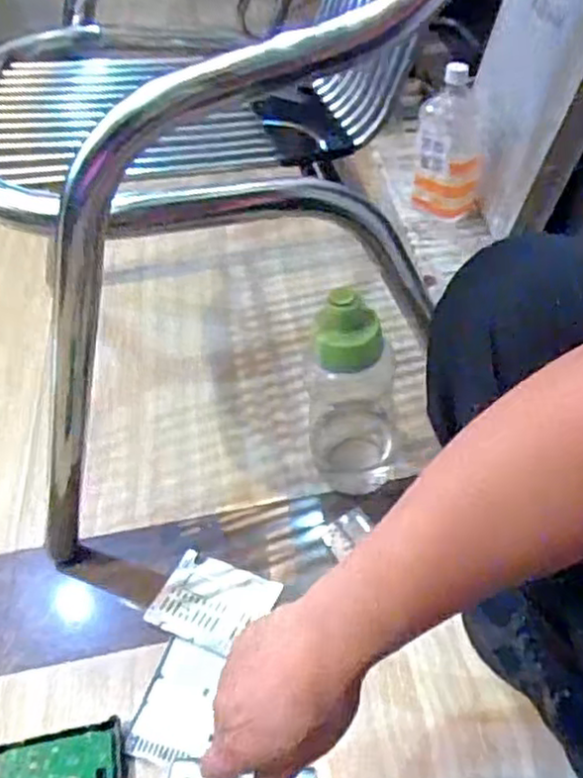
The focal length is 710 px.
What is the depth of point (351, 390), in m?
0.768
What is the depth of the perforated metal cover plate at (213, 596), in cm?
79.6
